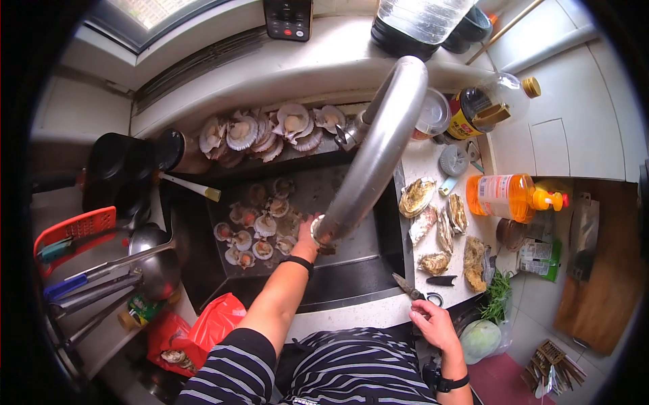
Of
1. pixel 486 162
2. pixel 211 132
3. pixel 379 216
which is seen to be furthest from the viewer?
pixel 379 216

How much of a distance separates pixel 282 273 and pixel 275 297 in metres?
0.068

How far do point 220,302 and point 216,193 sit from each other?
0.287 m

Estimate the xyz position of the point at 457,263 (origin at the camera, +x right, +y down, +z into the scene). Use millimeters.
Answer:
(330, 141, 481)

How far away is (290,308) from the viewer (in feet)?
1.074

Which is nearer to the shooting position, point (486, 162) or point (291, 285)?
point (291, 285)

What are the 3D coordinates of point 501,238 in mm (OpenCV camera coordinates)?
(492, 78, 467)

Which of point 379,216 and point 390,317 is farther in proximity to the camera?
point 379,216

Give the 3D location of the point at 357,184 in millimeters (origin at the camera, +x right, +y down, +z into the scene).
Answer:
(12, -16, 117)

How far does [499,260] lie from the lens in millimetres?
488

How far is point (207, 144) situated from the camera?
0.339 meters

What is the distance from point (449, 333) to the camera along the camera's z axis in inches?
12.35

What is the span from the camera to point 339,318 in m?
0.480

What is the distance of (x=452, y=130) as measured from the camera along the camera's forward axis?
1.312ft

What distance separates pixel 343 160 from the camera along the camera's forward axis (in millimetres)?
678

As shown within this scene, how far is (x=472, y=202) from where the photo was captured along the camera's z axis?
450 mm

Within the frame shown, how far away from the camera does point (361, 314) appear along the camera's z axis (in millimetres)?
481

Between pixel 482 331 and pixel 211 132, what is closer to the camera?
pixel 211 132

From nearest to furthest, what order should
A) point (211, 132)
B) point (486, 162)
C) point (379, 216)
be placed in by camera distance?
point (211, 132) → point (486, 162) → point (379, 216)

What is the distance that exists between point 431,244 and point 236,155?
19.33 inches

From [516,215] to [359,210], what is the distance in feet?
1.374

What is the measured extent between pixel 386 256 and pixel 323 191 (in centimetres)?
30.4

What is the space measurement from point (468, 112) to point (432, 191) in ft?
0.621
